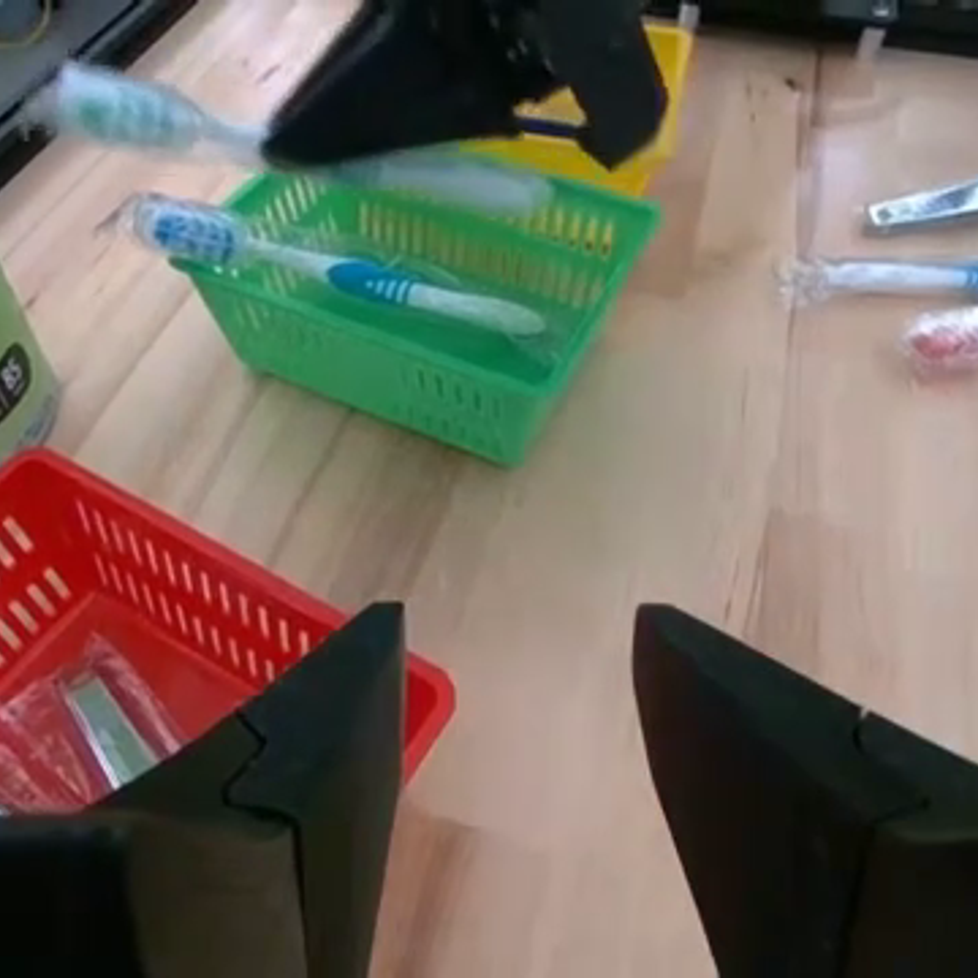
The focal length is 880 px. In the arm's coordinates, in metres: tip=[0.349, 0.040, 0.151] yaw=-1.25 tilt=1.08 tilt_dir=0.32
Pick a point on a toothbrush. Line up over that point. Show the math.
Toothbrush: at (186, 229)
Going straight down, the gripper lands at: (485, 976)
Gap right in the image ≈ -0.100 m
Gap up in the image ≈ 0.210 m
Image right, in the arm's axes = (cos(yaw), sin(yaw)) = (cos(-1.25), sin(-1.25)) = (0.315, -0.949)
Image up, in the arm's axes = (-sin(yaw), cos(yaw)) = (0.949, 0.315)
Move = gap right × image right + gap up × image up = -0.100 × (0.315, -0.949) + 0.210 × (0.949, 0.315) = (0.168, 0.161) m
Target = tip + move = (0.349, 0.040) + (0.168, 0.161) = (0.517, 0.201) m
Distance to move = √(0.168² + 0.161²) = 0.233 m
Lined up already (within 0.02 m)? 0.233 ≥ 0.02, so no
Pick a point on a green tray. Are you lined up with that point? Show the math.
Green tray: at (446, 378)
Going straight down, the gripper lands at: (485, 976)
Gap right in the image ≈ -0.010 m
Gap up in the image ≈ 0.160 m
Image right, in the arm's axes = (cos(yaw), sin(yaw)) = (cos(-1.25), sin(-1.25)) = (0.315, -0.949)
Image up, in the arm's axes = (-sin(yaw), cos(yaw)) = (0.949, 0.315)
Move = gap right × image right + gap up × image up = -0.010 × (0.315, -0.949) + 0.160 × (0.949, 0.315) = (0.149, 0.060) m
Target = tip + move = (0.349, 0.040) + (0.149, 0.060) = (0.498, 0.100) m
Distance to move = √(0.149² + 0.060²) = 0.161 m
Lined up (within 0.02 m)? 0.161 ≥ 0.02, so no
